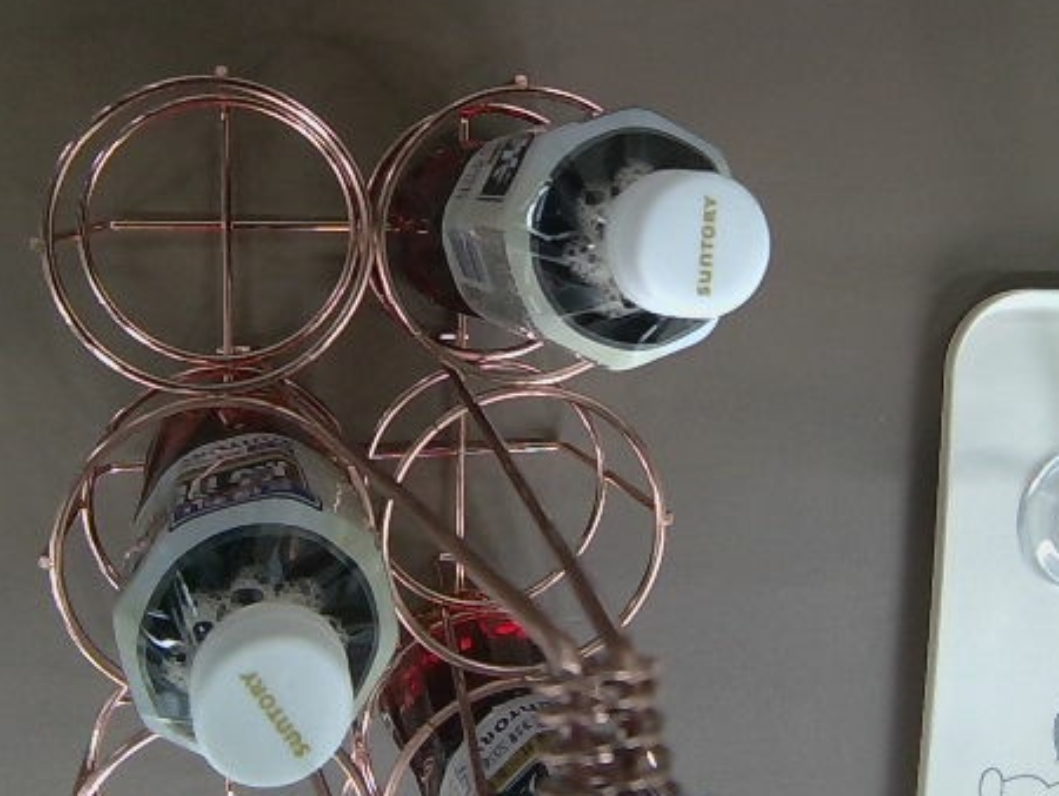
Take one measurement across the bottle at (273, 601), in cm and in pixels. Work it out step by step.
Physical size ≈ 6.2 cm
Edges: (127, 571), (397, 627)
Size in the image = √((397 - 127)² + (627 - 571)²) = 276 px
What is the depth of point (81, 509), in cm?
40.4
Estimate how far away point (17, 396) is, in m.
0.400
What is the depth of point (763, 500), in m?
0.459
